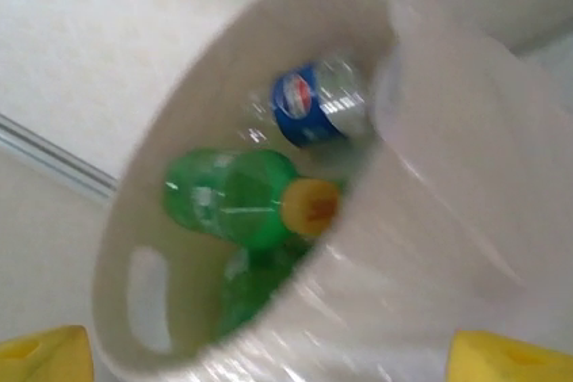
### Which direction, left or right, do you sweep the thin plastic liner to get it farther from the gripper, as the camera sees it?
Options: left | right
right

### Putting the thin plastic liner into the spot the yellow cap at pixel [310, 201] currently occupies means moving it which way in the image, right or left?
Options: right | left
left

### For which would a laser rangefinder at the camera measure a shorter light flight time: the green bottle at pixel [249, 199] or the thin plastic liner?
Options: the thin plastic liner | the green bottle
the thin plastic liner

